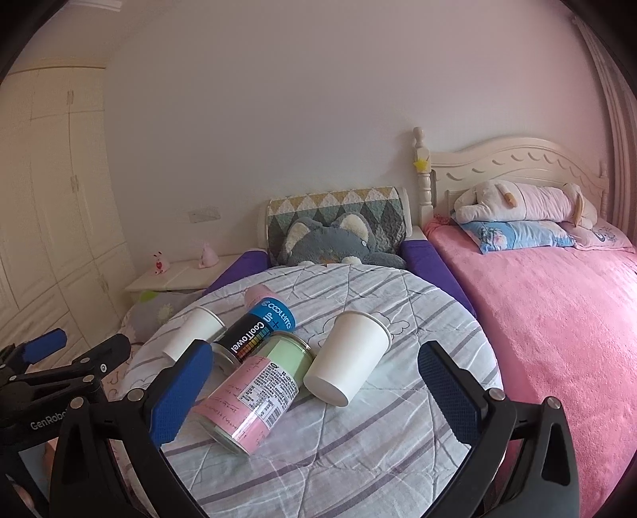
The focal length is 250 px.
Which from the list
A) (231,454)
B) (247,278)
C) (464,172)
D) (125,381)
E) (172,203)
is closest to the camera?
(231,454)

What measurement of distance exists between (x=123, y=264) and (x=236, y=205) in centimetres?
124.3

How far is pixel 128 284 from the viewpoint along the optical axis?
5.538 ft

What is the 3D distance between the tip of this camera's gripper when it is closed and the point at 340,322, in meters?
0.14

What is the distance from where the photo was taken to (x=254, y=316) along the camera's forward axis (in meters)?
0.31

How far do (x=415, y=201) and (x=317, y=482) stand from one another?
130.8 centimetres

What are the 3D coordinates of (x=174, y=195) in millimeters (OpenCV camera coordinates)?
(-960, -535, 1429)

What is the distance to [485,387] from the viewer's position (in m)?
0.20

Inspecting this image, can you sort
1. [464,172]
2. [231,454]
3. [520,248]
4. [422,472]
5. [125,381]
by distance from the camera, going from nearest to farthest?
[422,472] < [231,454] < [125,381] < [520,248] < [464,172]

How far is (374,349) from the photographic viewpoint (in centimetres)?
24.1

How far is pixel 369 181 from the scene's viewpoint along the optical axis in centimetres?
121.1

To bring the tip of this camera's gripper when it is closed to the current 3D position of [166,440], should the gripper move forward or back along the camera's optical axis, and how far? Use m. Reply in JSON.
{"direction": "back", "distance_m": 0.071}

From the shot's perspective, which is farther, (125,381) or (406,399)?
(125,381)

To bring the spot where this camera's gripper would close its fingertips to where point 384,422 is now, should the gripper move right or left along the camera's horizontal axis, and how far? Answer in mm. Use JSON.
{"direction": "right", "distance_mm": 67}

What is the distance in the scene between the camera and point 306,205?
3.875ft

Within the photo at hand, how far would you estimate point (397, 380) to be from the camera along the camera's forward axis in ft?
0.81

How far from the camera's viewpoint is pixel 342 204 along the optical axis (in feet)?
3.73

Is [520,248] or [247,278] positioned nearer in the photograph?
[247,278]

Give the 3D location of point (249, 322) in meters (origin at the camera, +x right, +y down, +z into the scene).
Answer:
(-0.081, 0.062, 0.300)

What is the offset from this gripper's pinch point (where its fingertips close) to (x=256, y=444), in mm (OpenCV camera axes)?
(-52, 114, 45)

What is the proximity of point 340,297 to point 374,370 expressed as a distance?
0.18 metres

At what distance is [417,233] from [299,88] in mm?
985

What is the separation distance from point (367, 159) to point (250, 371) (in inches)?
47.87

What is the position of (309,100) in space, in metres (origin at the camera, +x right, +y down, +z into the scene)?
(-0.025, -0.910, 1.063)

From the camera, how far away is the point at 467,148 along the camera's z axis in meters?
1.01

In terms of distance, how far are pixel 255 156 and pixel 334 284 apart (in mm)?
1090

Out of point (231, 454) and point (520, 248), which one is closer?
point (231, 454)
